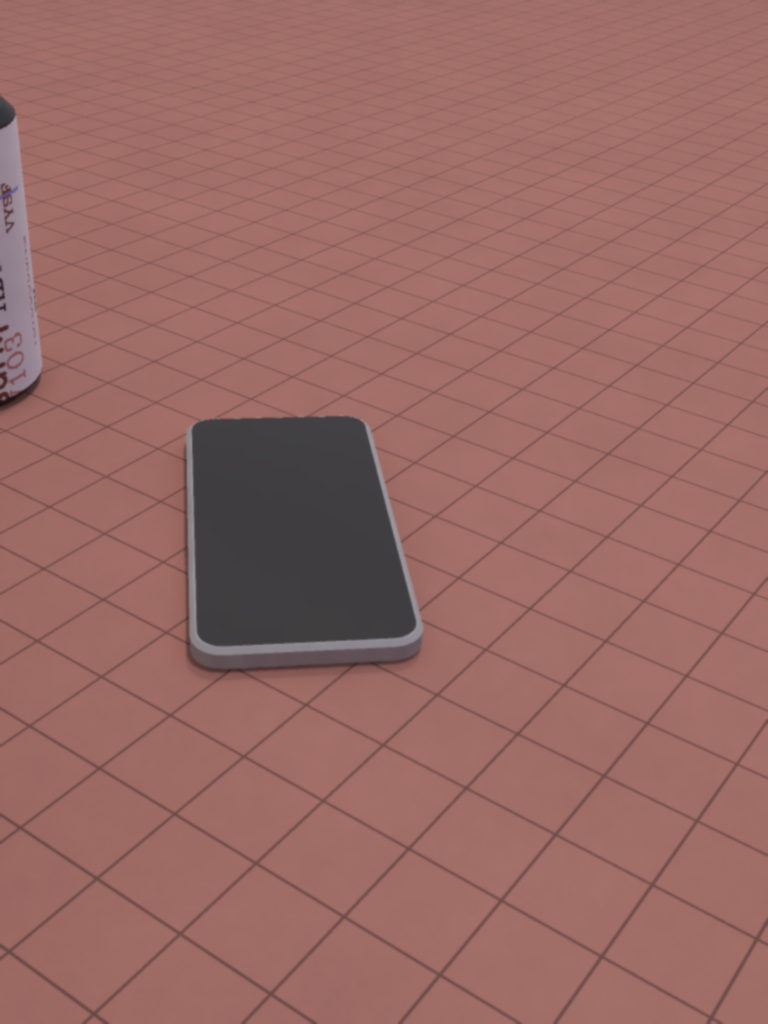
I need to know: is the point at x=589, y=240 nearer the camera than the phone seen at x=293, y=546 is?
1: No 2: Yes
1: No
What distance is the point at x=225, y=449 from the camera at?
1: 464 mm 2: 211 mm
1: 464 mm
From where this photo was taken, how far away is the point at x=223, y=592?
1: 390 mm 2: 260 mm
1: 390 mm
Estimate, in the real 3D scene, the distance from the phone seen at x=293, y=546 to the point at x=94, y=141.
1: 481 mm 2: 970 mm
1: 481 mm
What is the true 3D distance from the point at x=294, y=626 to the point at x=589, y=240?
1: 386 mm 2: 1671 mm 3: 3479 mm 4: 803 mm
1: 386 mm
